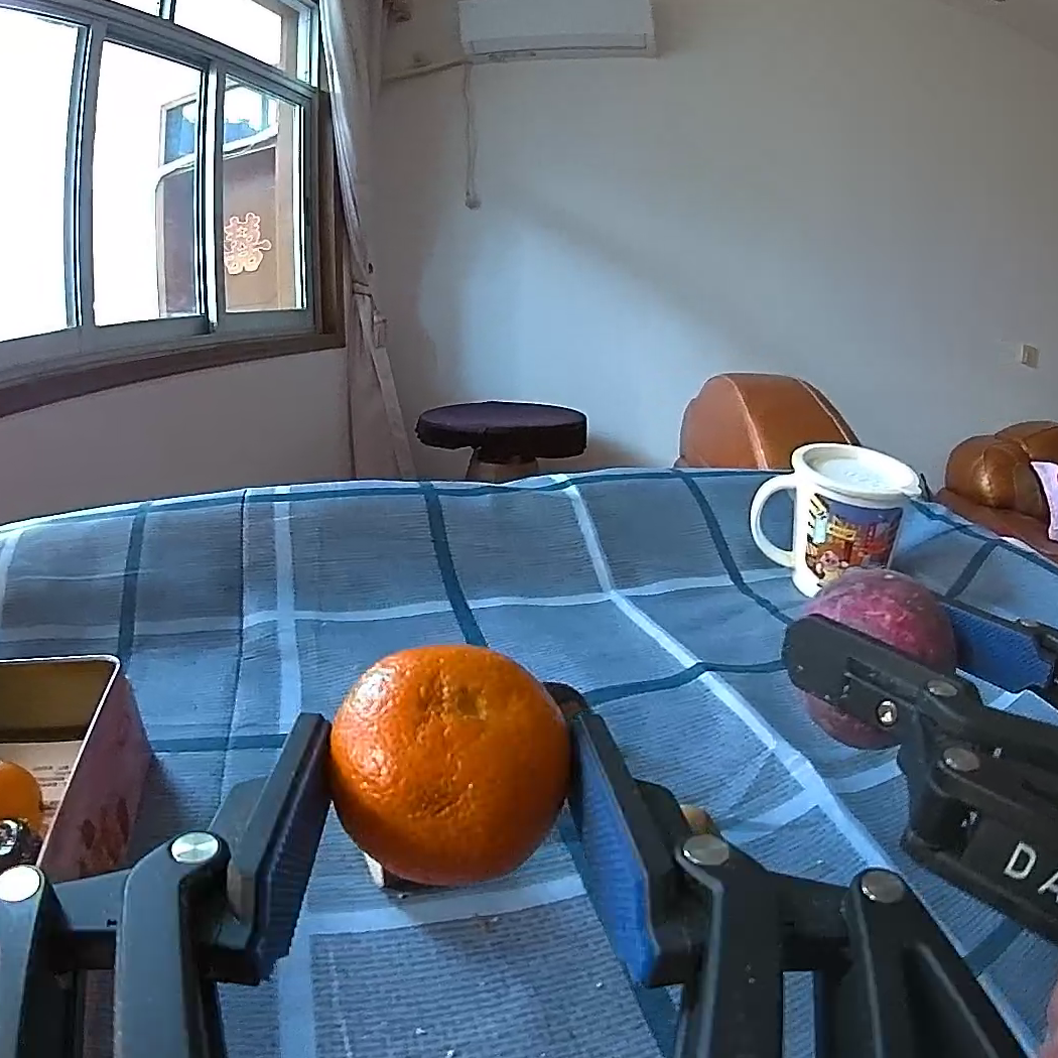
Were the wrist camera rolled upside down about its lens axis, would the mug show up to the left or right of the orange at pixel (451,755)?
left

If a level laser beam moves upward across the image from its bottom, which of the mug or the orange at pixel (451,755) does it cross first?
the orange

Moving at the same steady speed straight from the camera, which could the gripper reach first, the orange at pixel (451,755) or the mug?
the orange

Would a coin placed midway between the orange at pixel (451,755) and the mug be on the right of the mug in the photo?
no

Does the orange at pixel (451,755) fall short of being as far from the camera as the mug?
yes

